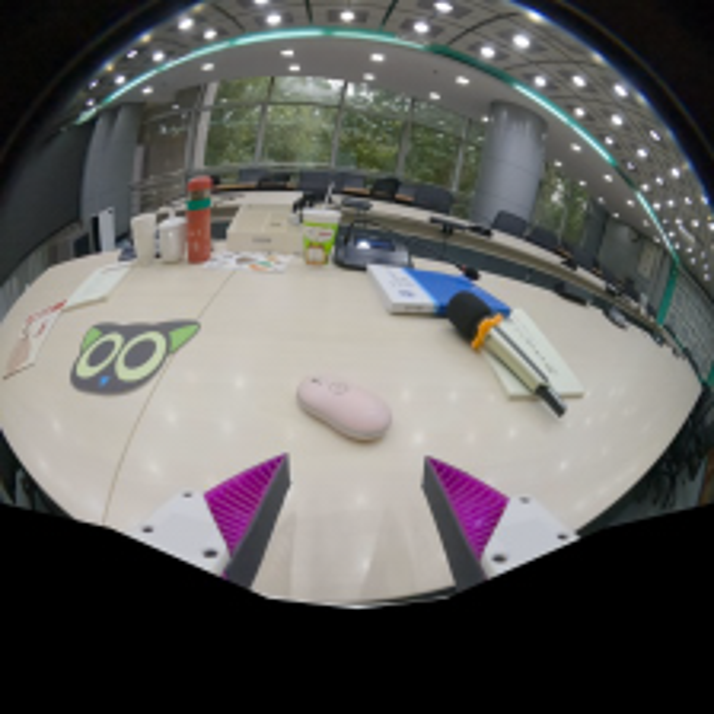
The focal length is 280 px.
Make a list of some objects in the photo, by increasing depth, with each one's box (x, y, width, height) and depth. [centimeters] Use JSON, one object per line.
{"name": "pink computer mouse", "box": [296, 376, 96, 64], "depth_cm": 27.5}
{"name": "microphone with black foam", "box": [446, 290, 121, 128], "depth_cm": 42.7}
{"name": "red bottle", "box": [185, 175, 29, 90], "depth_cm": 48.2}
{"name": "white cup", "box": [131, 214, 25, 51], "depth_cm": 49.2}
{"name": "white cup", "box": [159, 217, 29, 44], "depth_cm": 51.9}
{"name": "cream notebook", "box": [484, 309, 99, 89], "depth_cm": 53.0}
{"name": "blue folder", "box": [402, 268, 108, 51], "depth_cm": 57.3}
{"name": "white paper", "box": [204, 252, 89, 22], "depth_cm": 61.0}
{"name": "black electronic device", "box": [335, 230, 76, 41], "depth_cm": 65.8}
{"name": "white box", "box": [226, 204, 77, 51], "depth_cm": 67.7}
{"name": "black electronic device", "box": [555, 280, 38, 26], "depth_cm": 89.9}
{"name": "black electronic device", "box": [430, 217, 61, 19], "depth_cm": 164.7}

